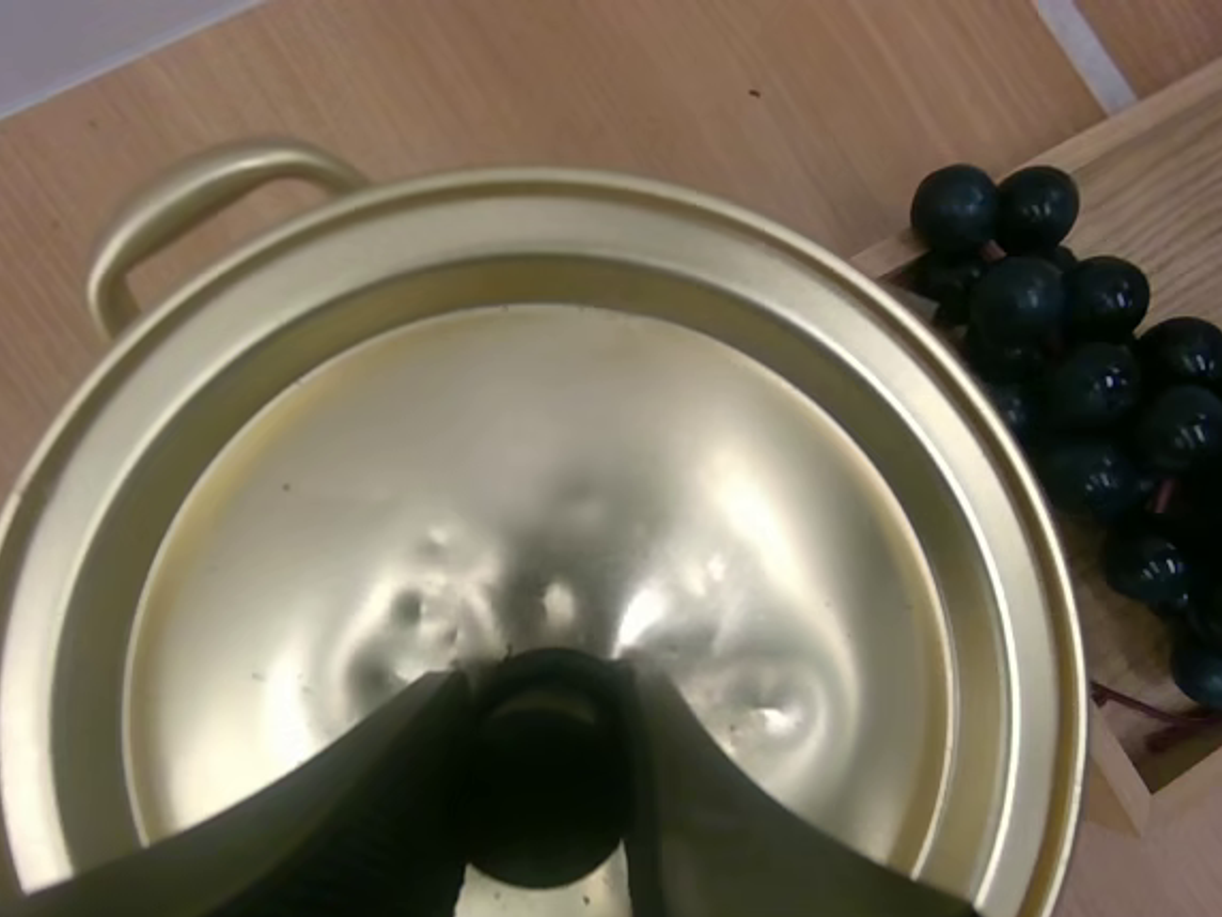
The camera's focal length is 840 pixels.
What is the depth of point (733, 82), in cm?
23.9
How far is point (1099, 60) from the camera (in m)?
0.252
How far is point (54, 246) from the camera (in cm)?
21.4
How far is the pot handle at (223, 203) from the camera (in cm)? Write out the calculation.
Real span: about 4.2 cm
Edges: (86, 287), (317, 147)
Span in pixels = sqrt((317 - 86)^2 + (287 - 147)^2) = 270 px
Distance from the camera = focal length * real span / span in pixels = 840 * 4.2 / 270 = 13.1 cm
